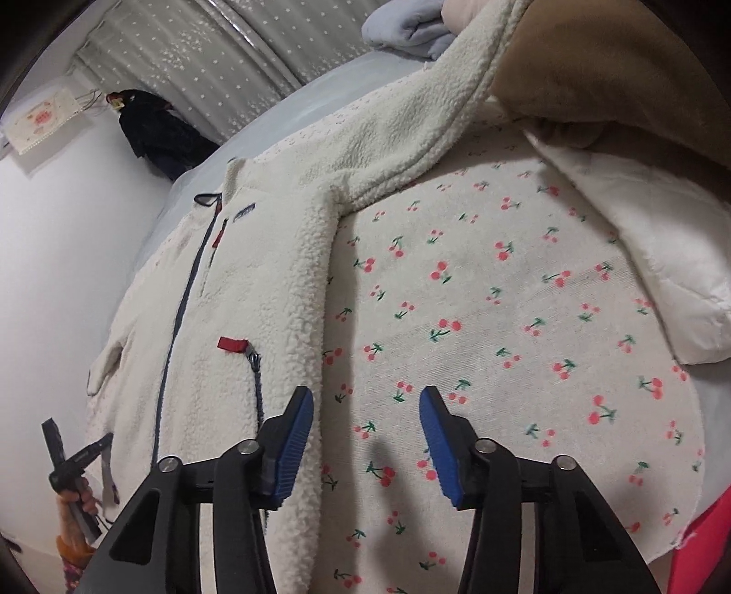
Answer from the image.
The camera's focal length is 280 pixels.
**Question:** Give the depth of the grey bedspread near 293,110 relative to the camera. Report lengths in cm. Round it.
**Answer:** 71 centimeters.

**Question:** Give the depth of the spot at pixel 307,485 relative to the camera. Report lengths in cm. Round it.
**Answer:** 12 centimeters.

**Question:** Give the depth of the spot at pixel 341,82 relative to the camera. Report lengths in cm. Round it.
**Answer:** 66 centimeters.

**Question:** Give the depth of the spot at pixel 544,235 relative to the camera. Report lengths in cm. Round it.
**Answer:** 14 centimeters.

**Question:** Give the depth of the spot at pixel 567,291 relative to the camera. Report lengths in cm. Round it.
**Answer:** 12 centimeters.

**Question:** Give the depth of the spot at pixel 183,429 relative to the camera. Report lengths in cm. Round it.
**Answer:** 20 centimeters.

